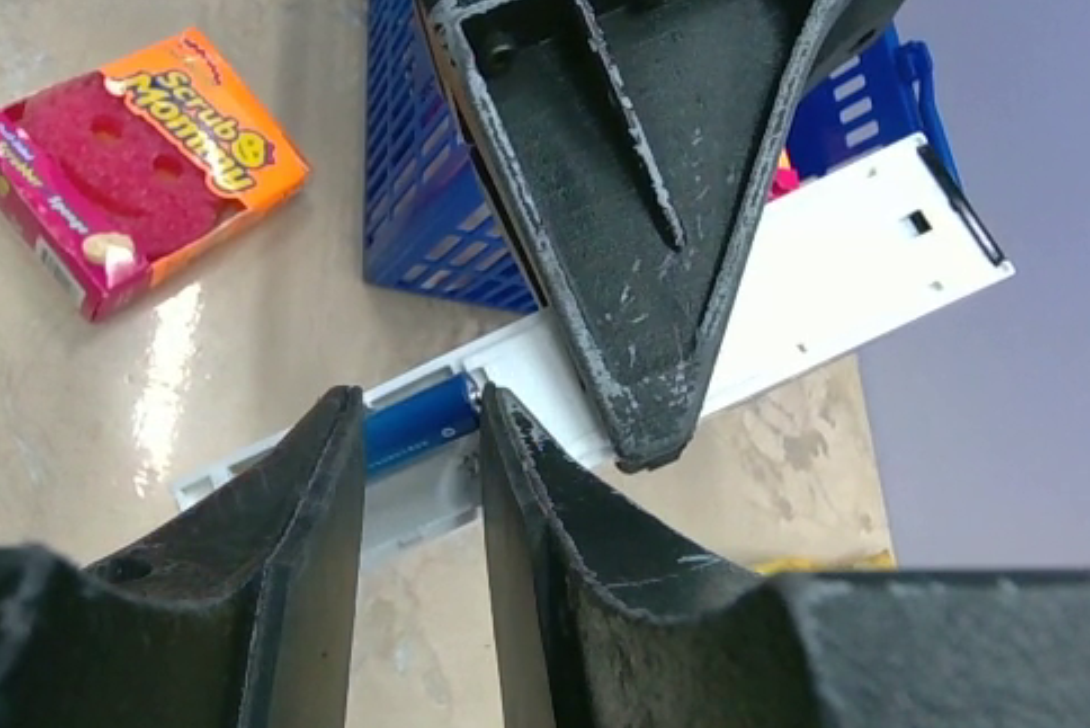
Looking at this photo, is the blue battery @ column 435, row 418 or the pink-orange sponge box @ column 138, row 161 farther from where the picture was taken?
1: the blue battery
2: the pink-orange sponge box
2
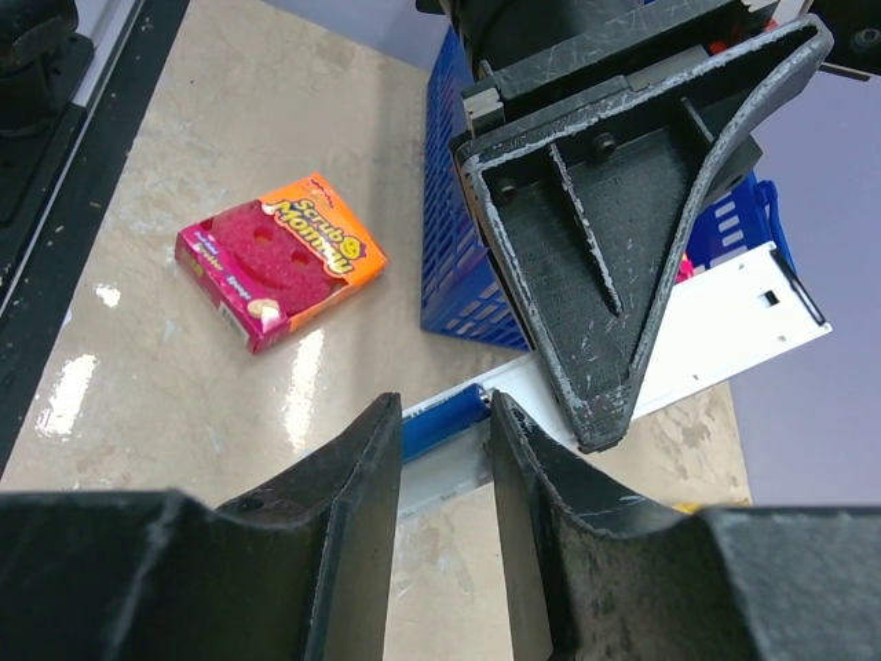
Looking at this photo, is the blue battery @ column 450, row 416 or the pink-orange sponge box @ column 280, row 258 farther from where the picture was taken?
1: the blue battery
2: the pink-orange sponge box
2
